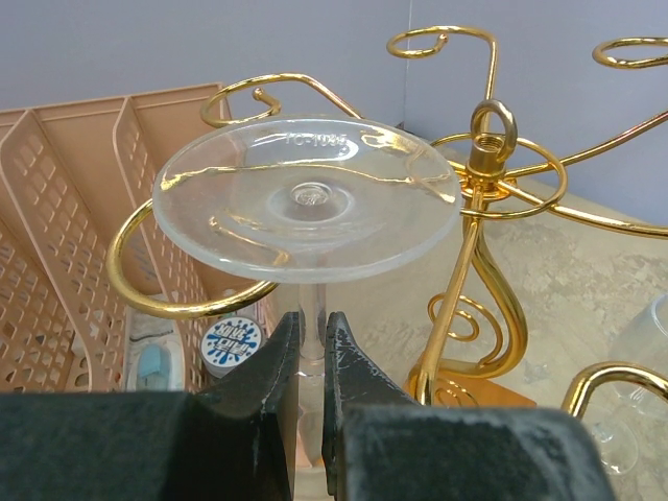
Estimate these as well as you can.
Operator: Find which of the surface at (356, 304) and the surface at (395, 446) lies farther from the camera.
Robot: the surface at (356, 304)
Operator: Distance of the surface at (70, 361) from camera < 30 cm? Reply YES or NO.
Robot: NO
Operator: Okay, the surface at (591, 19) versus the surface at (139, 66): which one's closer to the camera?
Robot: the surface at (139, 66)
